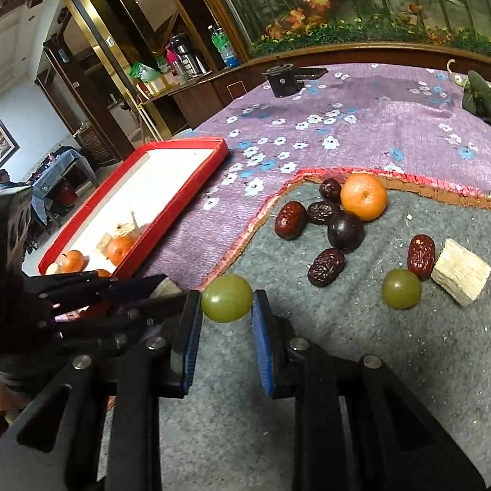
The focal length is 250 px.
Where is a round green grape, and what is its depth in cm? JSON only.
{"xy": [226, 298], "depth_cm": 10.9}
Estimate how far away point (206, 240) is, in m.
0.235
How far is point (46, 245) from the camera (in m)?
2.758
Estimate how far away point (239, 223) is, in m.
0.233
